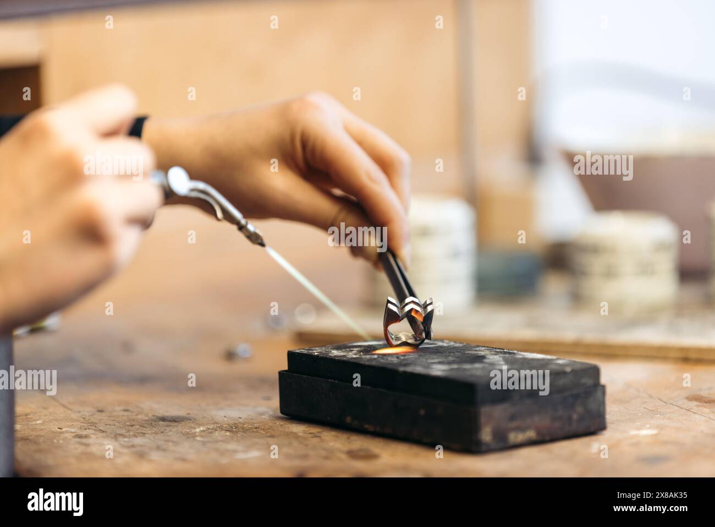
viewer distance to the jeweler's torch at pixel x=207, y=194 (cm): 60.5
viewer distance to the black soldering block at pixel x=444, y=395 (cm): 55.3
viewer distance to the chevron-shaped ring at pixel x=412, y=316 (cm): 62.5
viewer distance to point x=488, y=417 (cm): 54.7
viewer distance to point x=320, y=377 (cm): 59.8
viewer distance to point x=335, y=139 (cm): 66.5
